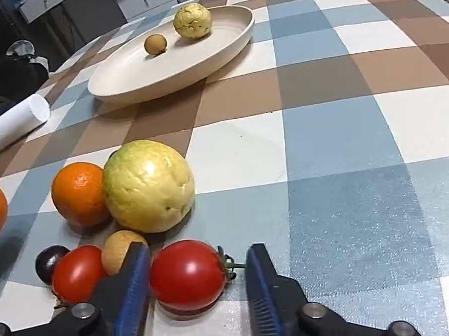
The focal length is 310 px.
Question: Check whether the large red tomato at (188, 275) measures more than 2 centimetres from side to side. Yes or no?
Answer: Yes.

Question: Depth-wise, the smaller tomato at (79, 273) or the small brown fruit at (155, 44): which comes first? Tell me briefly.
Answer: Should be the smaller tomato.

